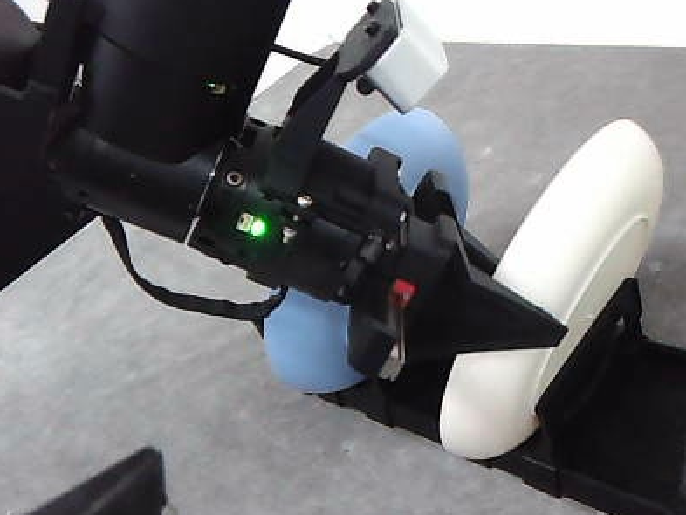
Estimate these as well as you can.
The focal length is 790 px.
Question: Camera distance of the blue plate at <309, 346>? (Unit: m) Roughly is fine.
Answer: 0.47

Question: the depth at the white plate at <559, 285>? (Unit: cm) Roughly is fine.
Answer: 34

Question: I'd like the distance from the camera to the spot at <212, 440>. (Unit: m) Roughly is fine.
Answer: 0.60

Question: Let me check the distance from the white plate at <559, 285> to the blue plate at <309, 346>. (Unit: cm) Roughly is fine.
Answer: 18

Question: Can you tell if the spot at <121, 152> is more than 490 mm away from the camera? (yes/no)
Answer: no

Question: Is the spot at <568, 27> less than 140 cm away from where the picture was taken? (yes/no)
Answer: yes

